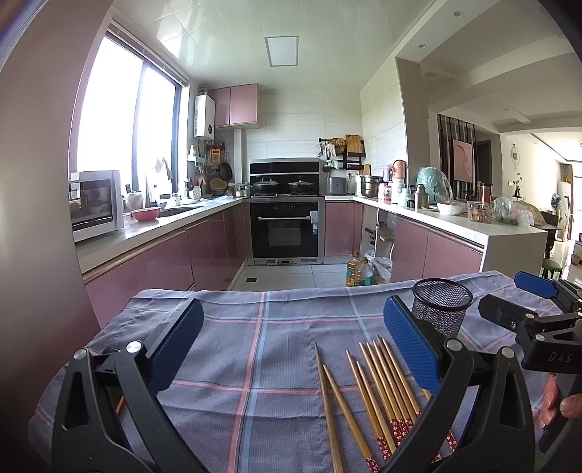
Query: From this vantage point, how far off is the blue checked cloth near (232, 327), in meters?
Result: 0.34 metres
Query: Please tell me the depth of point (337, 141) as seen from the camera. (in meters)
Result: 2.77 metres
Query: Compare point (374, 82) with the holder near (441, 307): which one is closer to the camera?
Result: The holder near (441, 307)
